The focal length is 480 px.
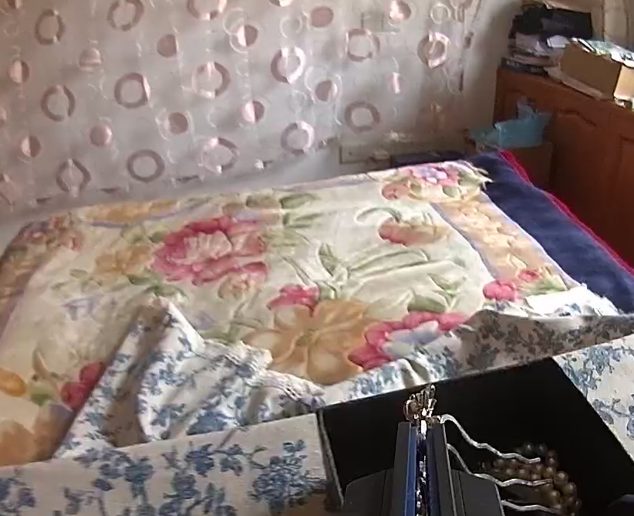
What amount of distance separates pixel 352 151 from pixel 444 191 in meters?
0.895

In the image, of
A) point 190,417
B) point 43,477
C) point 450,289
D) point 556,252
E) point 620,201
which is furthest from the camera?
point 620,201

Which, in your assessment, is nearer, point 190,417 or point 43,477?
point 43,477

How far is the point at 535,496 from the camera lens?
19.0 centimetres

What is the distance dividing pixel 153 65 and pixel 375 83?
92.6 cm

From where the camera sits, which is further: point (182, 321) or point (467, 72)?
point (467, 72)

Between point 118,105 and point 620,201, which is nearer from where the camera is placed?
point 620,201

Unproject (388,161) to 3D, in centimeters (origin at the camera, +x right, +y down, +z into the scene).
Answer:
(30.7, -43.7, 208.8)

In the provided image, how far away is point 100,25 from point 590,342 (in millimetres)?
1916

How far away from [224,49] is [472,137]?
1092 millimetres

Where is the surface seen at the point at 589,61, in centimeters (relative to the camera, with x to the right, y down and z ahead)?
(95.8, -77.4, 145.1)

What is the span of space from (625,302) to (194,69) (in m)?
1.693

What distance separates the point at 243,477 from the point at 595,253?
0.965 meters

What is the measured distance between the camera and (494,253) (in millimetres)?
962

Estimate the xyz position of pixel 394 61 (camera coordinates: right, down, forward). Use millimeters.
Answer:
(293, -845, 1893)

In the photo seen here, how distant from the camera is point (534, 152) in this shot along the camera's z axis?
169.2 cm

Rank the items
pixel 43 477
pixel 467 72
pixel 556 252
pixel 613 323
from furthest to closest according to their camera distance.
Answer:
pixel 467 72 → pixel 556 252 → pixel 613 323 → pixel 43 477

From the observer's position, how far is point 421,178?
1.316 m

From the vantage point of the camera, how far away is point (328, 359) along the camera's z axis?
709 millimetres

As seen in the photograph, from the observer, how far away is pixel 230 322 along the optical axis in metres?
0.820

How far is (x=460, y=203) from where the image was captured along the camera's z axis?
119.1cm

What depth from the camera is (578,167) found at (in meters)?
1.598

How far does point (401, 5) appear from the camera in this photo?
5.823 feet
